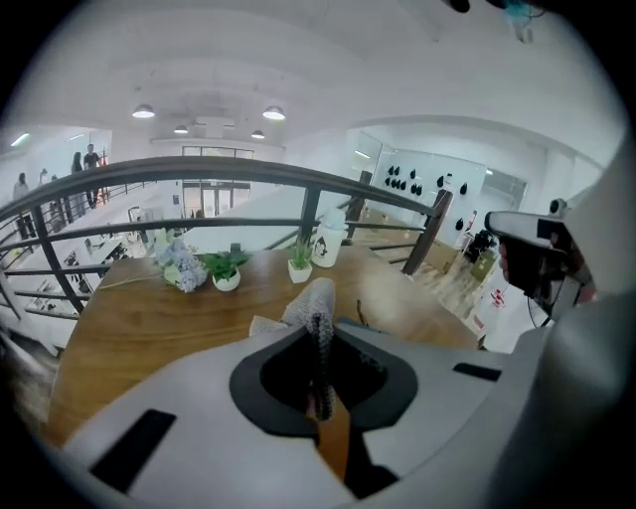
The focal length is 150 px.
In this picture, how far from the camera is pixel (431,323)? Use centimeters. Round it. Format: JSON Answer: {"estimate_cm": 33}
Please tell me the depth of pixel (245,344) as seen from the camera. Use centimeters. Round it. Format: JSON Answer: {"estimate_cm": 7}
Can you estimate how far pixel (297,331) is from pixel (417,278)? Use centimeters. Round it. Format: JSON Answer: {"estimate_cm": 259}
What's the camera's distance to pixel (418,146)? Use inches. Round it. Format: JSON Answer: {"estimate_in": 113}
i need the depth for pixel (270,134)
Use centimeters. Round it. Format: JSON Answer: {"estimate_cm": 419}
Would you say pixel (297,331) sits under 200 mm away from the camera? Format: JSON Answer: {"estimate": true}
